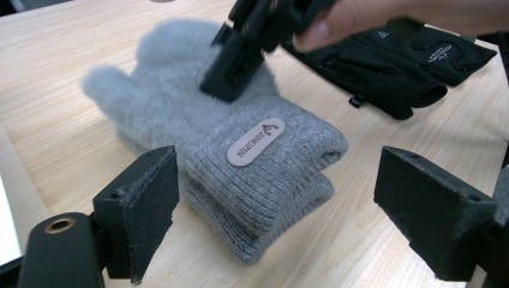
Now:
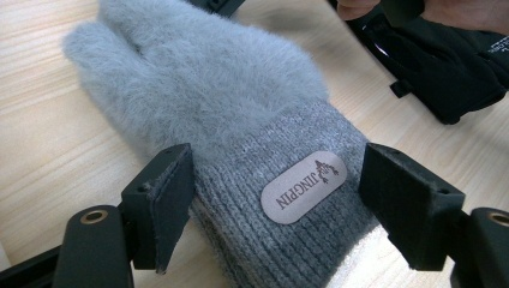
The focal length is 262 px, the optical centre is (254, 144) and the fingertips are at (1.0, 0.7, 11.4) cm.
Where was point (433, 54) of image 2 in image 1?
[379, 72]
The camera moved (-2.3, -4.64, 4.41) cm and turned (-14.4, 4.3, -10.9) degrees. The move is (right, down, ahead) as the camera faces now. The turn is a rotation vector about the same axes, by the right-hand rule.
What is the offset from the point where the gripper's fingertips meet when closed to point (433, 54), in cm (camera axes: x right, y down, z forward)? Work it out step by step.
Match in image 1: (379, 72)
Lens distortion: small
With the camera's turn undone = (379, 72) rotated by (14.4, -4.3, 10.9) degrees = (384, 25)
Parallax in x = 384 - 433 = -49 px
Pixels from centre = 384 - 254 = 130 px
Depth = (focal length * move right - pixels from centre * move ahead) / parallax = (262 * (-2.3) - 130 * 4.41) / (-49) = (-602.6 - 573.3) / (-49) = -1175.9 / (-49) = 24.0 cm
Right of the camera ~ 16.6 cm
Down from the camera ~ -8.4 cm
From the fingertips = (right, down, depth) - fingertips = (16.6, -8.4, 24.0) - (1.0, 0.7, 11.4) = (15.6, -9.1, 12.6) cm
Between the fingers? no
